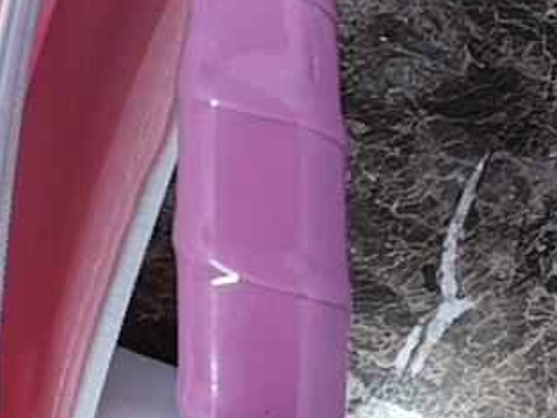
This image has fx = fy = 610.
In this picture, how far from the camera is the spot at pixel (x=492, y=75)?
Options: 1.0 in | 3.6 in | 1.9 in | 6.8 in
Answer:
6.8 in
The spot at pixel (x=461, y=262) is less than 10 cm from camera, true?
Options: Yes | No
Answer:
No
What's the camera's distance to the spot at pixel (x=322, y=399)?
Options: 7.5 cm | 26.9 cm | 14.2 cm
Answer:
7.5 cm
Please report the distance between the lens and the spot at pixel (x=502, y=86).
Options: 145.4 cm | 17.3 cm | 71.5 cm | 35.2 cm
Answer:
17.3 cm
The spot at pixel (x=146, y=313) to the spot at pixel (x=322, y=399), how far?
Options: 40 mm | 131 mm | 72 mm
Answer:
131 mm
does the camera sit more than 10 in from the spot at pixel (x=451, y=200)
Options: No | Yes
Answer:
No
